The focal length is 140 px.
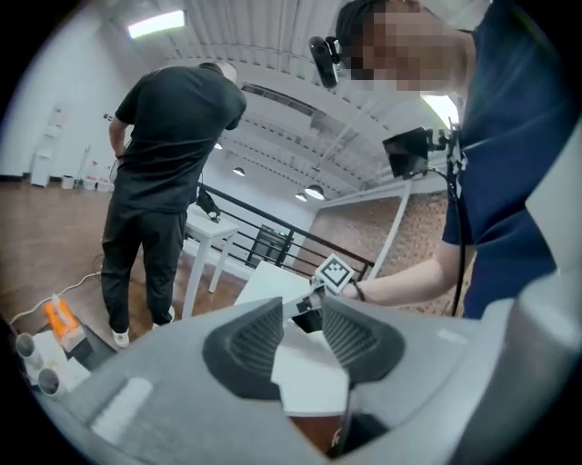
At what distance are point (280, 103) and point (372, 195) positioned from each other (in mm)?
2787

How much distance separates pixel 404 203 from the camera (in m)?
1.86

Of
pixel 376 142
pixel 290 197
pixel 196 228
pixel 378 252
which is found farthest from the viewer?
pixel 290 197

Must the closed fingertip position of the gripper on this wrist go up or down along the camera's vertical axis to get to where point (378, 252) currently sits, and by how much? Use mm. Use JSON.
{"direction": "down", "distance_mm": 338}

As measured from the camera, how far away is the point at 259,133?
303.6 centimetres

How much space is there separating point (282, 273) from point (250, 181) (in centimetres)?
465.1

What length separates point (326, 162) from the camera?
335.0cm

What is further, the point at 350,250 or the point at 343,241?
the point at 343,241

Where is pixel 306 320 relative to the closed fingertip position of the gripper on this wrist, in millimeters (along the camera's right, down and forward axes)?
(15, 140, 154)

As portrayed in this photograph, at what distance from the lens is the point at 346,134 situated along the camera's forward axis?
2.21 metres

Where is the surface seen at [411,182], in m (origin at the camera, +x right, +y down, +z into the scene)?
(1.947, -0.817, 1.852)

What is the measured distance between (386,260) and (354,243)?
3.610ft

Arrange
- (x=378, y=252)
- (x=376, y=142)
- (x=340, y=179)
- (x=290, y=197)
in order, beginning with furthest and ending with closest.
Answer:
(x=290, y=197) > (x=340, y=179) > (x=378, y=252) > (x=376, y=142)

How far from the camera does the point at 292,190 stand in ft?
15.85

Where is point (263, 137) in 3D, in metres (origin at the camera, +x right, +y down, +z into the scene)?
(-0.842, -2.370, 3.065)

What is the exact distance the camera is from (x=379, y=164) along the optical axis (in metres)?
2.35

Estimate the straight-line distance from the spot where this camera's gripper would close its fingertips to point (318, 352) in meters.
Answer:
0.28

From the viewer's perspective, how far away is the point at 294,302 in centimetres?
25.3

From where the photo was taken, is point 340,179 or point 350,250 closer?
point 350,250

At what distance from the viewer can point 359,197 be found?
141.70 inches

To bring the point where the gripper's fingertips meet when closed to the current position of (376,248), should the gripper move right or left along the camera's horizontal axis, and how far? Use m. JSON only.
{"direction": "right", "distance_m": 1.472}

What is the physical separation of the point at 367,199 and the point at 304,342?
361.8cm

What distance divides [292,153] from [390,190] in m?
2.47

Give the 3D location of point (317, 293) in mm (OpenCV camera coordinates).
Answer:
(43, 128, 259)

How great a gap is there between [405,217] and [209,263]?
307.8cm

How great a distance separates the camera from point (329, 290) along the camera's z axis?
25.8 centimetres
